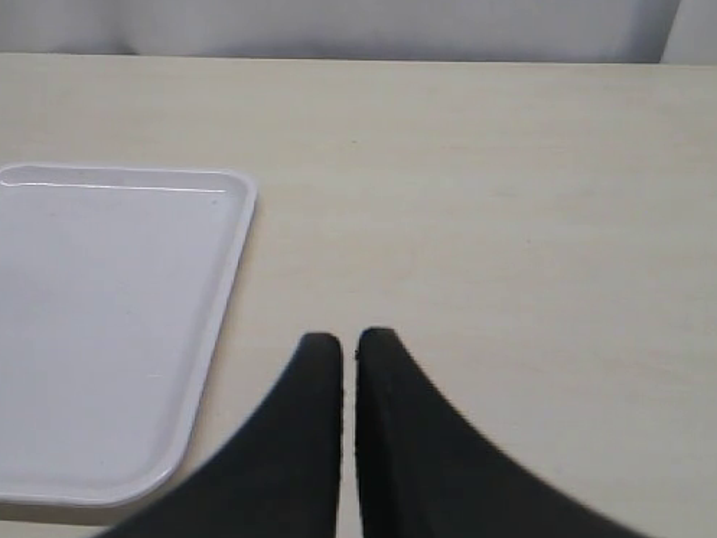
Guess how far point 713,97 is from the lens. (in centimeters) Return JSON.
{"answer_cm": 60.1}
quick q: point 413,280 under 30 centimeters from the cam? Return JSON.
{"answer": false}
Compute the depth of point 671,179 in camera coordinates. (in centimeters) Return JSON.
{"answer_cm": 50.3}
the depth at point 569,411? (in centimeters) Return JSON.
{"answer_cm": 34.7}
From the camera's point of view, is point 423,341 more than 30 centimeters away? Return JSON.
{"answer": true}
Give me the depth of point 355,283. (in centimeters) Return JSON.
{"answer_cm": 41.3}
